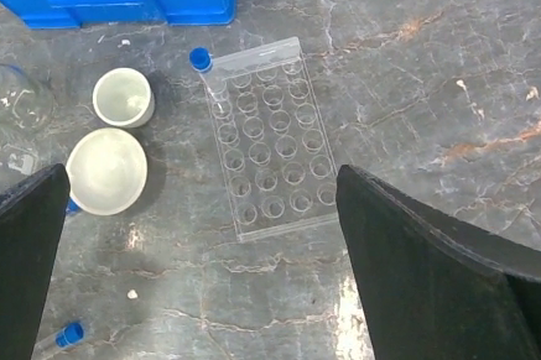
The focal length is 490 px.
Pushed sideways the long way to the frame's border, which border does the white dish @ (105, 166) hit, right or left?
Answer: Right.
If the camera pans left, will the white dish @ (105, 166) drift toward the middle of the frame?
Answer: Yes.
